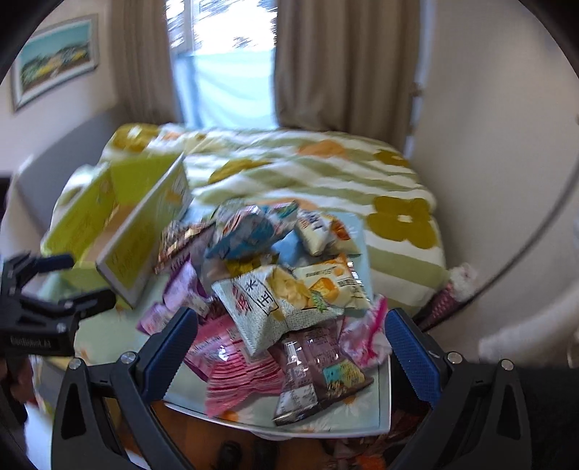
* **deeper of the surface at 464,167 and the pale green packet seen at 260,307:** surface at 464,167
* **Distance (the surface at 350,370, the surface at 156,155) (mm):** 542
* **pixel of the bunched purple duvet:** Not in the image.
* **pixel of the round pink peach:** Not in view.
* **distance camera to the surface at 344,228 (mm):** 365
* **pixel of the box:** 119,231
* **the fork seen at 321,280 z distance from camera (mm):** Not in the image.
